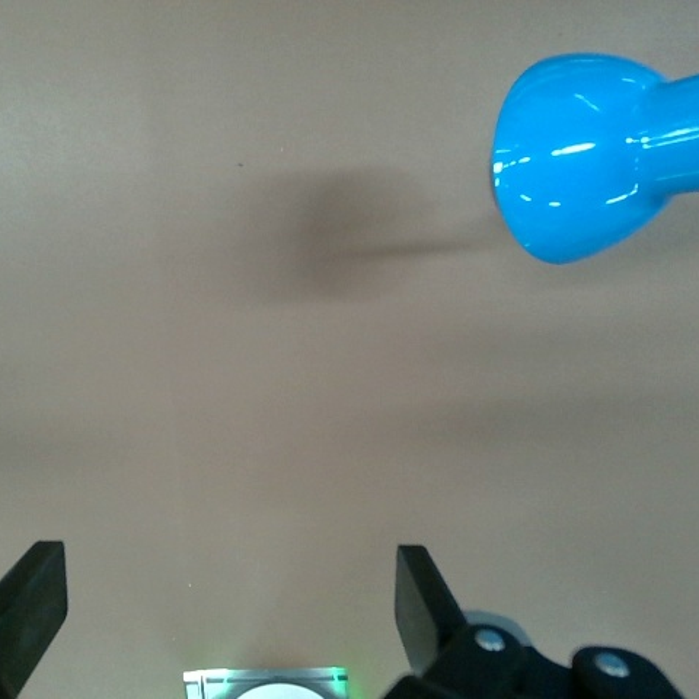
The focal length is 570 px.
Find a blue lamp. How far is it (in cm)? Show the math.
Position in the image: (600, 139)
Edges: (613, 57), (613, 243)
Size in pixels = 243 - 57 = 186 px
Real size: about 9.6 cm
Distance from the camera = focal length * real size / size in pixels = 570 * 9.6 / 186 = 29.4 cm
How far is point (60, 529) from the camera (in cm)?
63.3
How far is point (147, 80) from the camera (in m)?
0.520
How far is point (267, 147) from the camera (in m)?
0.534
